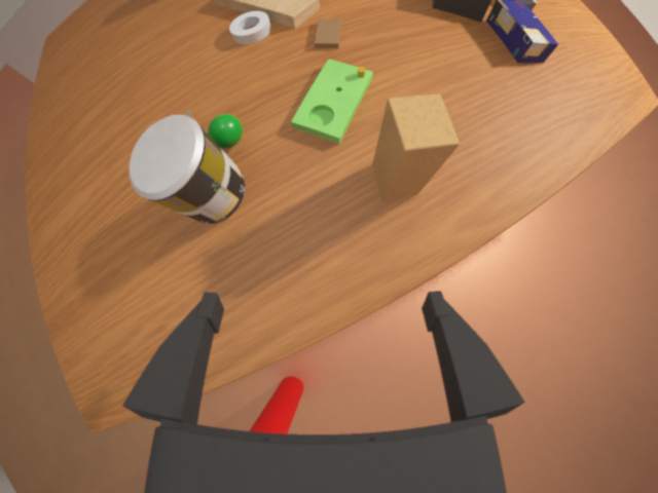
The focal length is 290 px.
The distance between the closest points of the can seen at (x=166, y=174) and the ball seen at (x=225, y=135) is 9 mm.
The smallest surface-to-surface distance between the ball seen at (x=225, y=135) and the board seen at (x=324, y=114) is 54 mm.
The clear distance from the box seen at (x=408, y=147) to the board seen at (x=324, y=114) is 42 mm.
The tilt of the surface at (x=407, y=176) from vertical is 0 deg.
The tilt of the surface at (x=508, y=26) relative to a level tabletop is 90 deg.
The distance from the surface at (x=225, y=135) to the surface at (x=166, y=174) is 105 mm.
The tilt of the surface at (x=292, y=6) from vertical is 90 deg.
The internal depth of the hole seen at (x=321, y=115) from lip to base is 10 mm.
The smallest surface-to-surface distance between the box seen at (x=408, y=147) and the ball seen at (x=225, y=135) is 144 mm.
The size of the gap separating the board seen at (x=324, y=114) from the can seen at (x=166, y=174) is 75 mm.
